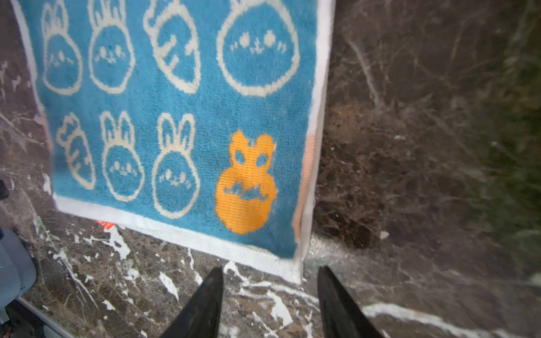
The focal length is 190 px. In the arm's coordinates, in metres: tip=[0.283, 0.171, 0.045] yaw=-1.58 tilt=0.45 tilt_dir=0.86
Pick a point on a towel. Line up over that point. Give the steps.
Towel: at (179, 92)
Spot straight below the gripper: (282, 246)
Offset right in the picture ≈ -0.068 m
Offset up in the picture ≈ 0.090 m
Picture right, in the arm's axes = (cos(yaw), sin(yaw)) = (cos(-1.58), sin(-1.58)) = (-0.009, -1.000)
Picture up, in the arm's axes = (-sin(yaw), cos(yaw)) = (1.000, -0.009)
Move = offset right × picture right + offset up × picture up = -0.068 × (-0.009, -1.000) + 0.090 × (1.000, -0.009) = (0.091, 0.067) m
Goal = tip + move = (0.283, 0.171) + (0.091, 0.067) = (0.374, 0.238) m
Length of the move = √(0.091² + 0.067²) = 0.113 m
Lined up already (within 0.02 m)? 0.113 ≥ 0.02, so no
